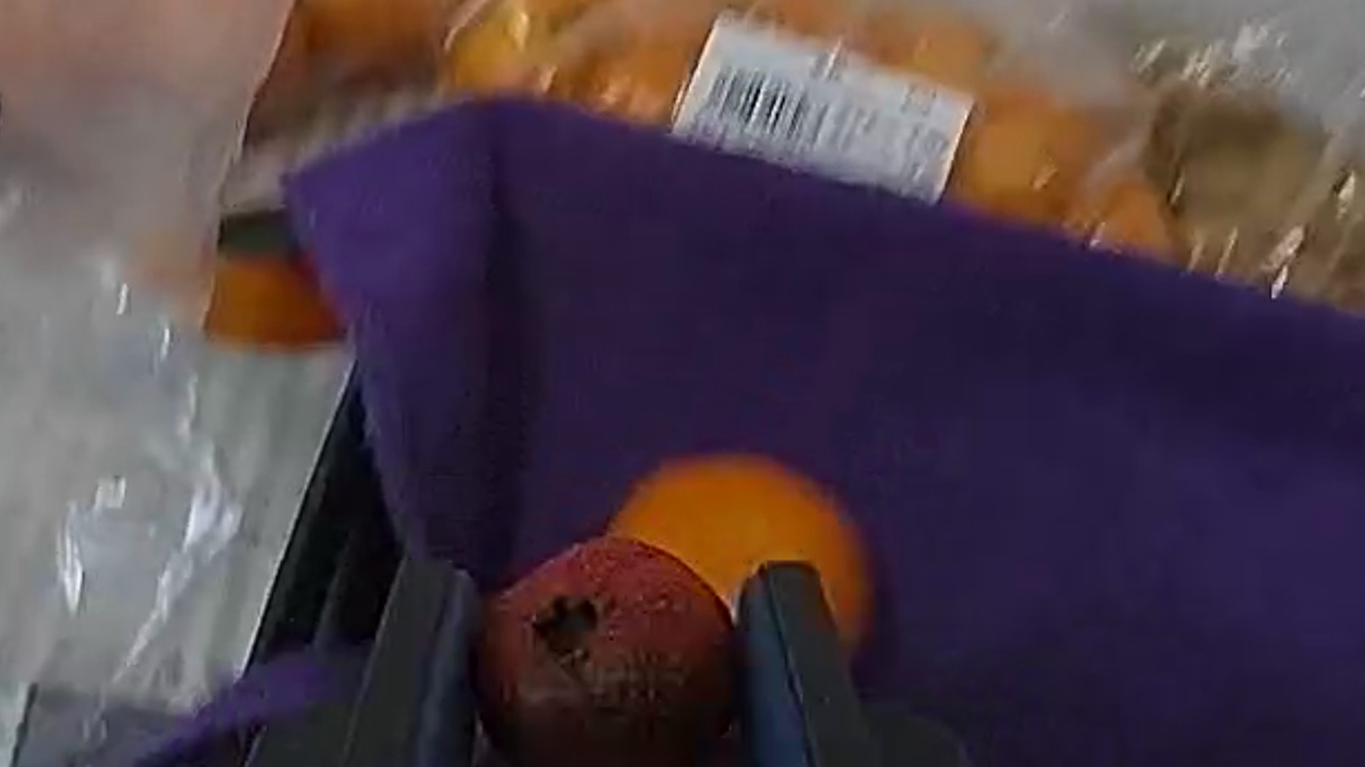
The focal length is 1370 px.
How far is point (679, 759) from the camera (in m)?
0.11
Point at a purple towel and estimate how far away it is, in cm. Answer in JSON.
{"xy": [1272, 601], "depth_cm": 23.0}
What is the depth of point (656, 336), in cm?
24.0
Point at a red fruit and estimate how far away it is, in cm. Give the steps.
Pixel: (605, 652)
Opposite edges: (515, 762), (699, 578)
Size in the image = sqrt((699 - 515)^2 + (762 - 578)^2) = 260 px
Physical size ≈ 2.2 cm
Depth = focal length * physical size / size in the image = 1370 * 2.2 / 260 = 11.6 cm
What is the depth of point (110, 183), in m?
0.20
